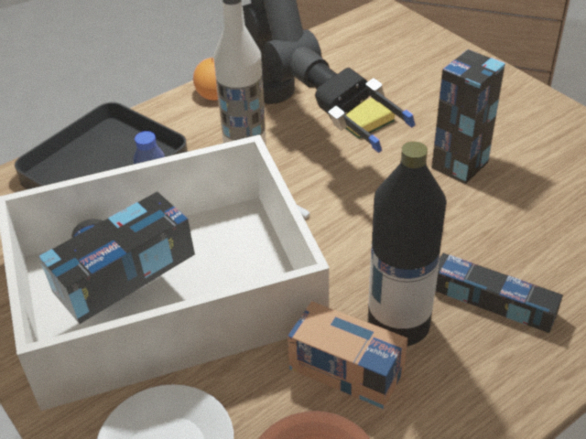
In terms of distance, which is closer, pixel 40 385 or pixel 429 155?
pixel 40 385

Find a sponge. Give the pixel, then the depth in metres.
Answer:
(370, 117), 1.476 metres

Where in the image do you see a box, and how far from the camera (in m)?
[498, 293], 1.154 m

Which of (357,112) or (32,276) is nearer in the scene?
(32,276)

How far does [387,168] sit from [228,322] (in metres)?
0.459

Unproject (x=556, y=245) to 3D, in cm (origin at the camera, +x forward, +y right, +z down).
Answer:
(127.5, 40.0, 4.0)

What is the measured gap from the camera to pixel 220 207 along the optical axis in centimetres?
135.4

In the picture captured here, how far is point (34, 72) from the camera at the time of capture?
10.999 ft

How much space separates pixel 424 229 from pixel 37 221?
23.46 inches

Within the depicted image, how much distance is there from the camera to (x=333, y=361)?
1059 mm

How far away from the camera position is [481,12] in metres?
2.325

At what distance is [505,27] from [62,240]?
1516 mm

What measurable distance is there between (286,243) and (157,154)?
0.812 feet

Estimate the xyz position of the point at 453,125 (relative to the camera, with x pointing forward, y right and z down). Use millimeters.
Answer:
(1324, 254, -148)

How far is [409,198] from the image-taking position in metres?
0.976

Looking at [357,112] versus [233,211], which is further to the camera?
[357,112]

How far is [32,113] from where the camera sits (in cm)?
315.1

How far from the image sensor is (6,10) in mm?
3718

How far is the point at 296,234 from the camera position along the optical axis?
117.6cm
